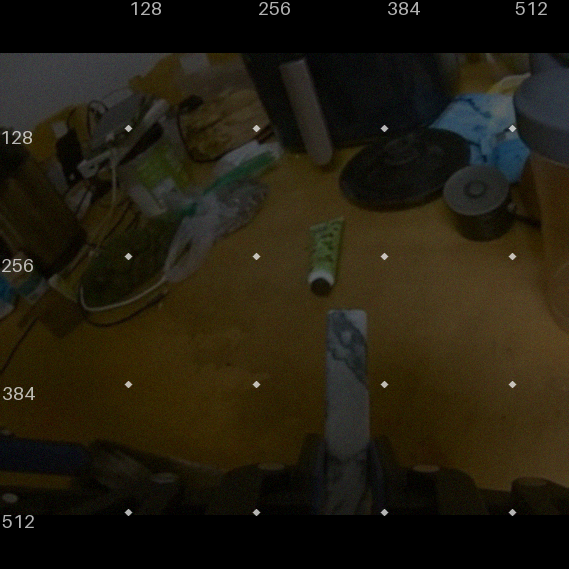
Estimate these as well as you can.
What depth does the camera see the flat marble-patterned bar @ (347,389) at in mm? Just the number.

122

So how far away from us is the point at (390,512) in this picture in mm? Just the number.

86

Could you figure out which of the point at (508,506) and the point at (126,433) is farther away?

point at (126,433)

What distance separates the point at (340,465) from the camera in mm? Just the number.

113

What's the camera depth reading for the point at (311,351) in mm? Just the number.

368

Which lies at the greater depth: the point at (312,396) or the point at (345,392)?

point at (312,396)

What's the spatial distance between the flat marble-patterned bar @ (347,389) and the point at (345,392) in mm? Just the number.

1

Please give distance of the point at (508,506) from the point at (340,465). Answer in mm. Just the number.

46

